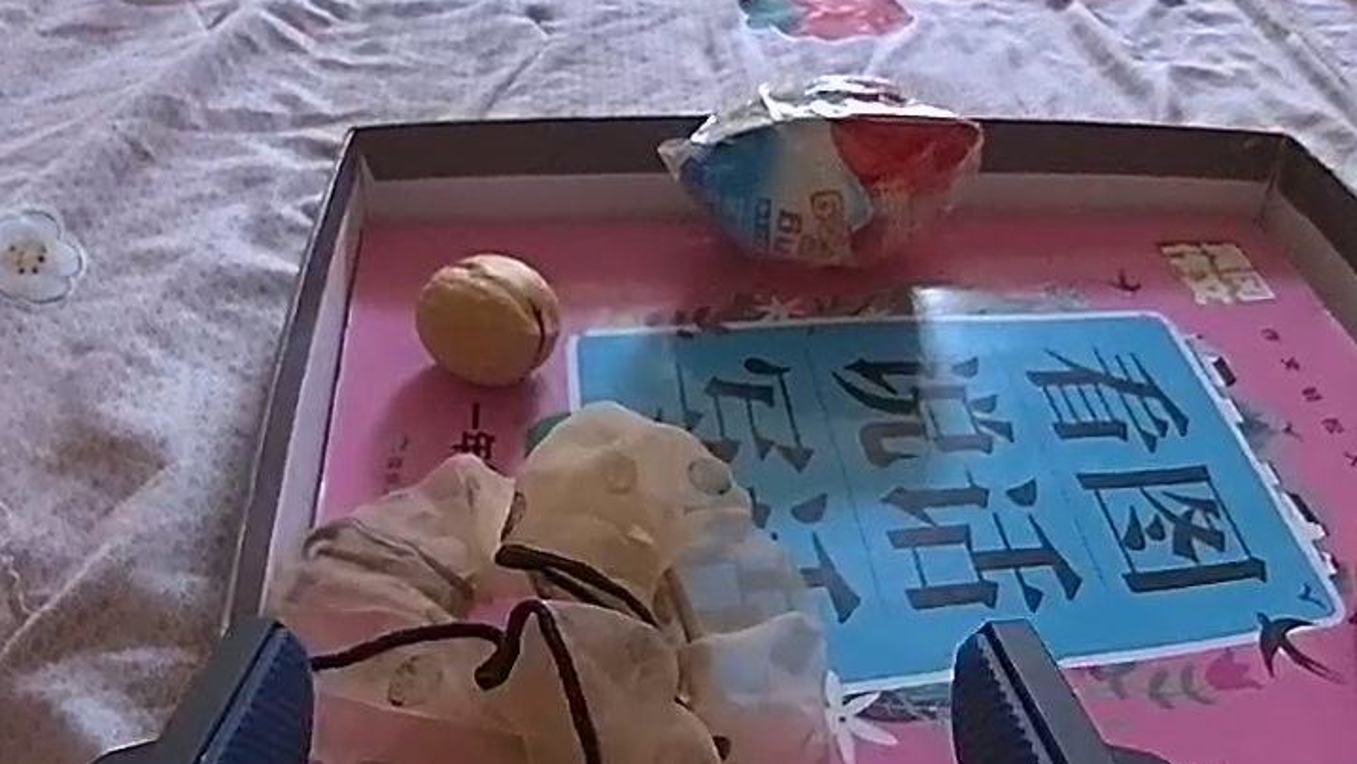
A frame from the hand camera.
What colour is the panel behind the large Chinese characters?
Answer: Blue
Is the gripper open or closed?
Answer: Open
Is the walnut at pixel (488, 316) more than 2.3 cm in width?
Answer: Yes
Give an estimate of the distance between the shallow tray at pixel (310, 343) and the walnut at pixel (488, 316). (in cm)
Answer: 4.1
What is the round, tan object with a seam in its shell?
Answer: A walnut
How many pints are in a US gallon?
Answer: 8 pints
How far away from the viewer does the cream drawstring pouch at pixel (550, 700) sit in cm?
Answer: 16.2
